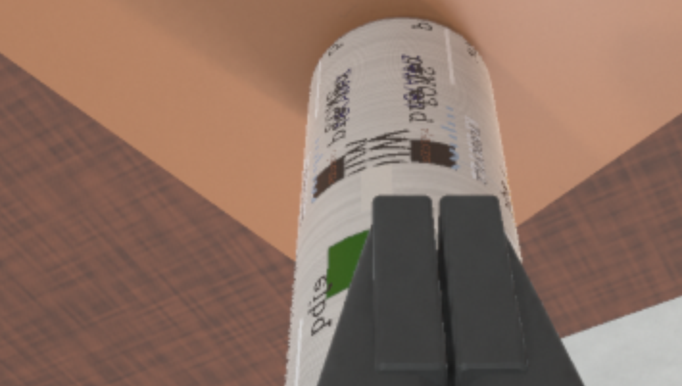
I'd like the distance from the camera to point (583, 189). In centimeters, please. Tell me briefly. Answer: Somewhere near 32.8 centimeters.
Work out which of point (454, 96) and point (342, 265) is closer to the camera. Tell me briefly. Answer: Closer: point (342, 265)
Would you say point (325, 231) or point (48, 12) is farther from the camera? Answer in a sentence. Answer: Point (48, 12) is further away.
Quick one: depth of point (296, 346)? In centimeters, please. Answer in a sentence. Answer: I'd estimate 21.2 centimeters.
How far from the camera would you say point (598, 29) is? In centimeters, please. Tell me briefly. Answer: 29.0 centimeters.
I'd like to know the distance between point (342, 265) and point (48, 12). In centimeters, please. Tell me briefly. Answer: roughly 13.0 centimeters
